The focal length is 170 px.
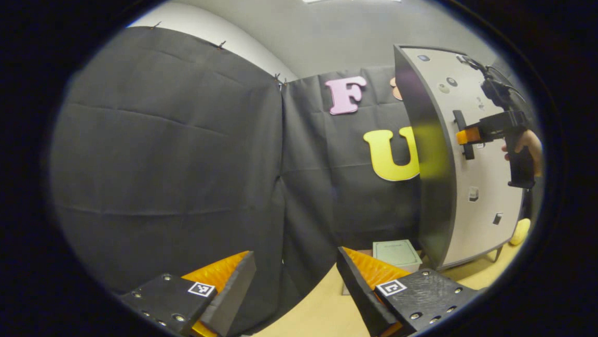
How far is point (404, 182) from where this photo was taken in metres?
0.783

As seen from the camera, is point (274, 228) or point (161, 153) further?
point (274, 228)

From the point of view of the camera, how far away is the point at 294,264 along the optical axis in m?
0.967

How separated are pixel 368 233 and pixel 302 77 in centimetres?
290.7

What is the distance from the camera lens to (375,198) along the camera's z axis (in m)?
0.842

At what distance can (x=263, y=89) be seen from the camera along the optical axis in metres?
1.061

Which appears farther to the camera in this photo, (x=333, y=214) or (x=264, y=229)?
(x=333, y=214)

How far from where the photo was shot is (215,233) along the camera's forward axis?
573 millimetres

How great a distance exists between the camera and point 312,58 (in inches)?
80.94

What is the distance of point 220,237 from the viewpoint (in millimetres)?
586

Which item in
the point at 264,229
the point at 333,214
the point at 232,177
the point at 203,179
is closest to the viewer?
the point at 203,179

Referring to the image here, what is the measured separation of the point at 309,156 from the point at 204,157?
0.629m

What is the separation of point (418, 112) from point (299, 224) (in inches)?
36.89

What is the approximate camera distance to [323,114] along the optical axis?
3.461 ft

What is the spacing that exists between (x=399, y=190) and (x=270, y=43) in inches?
99.39

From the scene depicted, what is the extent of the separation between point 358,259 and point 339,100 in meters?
1.130

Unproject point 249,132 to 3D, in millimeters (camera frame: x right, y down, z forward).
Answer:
(-274, -224, 871)

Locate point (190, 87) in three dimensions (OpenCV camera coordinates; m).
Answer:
(-0.494, -0.425, 0.552)

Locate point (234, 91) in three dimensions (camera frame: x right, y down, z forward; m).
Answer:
(-0.368, -0.499, 0.805)

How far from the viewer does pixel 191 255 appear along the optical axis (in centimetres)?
44.6

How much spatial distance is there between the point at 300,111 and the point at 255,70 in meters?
0.501

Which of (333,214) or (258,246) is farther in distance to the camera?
(333,214)

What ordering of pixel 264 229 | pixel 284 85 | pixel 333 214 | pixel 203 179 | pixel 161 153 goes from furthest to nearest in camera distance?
pixel 284 85 > pixel 333 214 > pixel 264 229 > pixel 203 179 > pixel 161 153
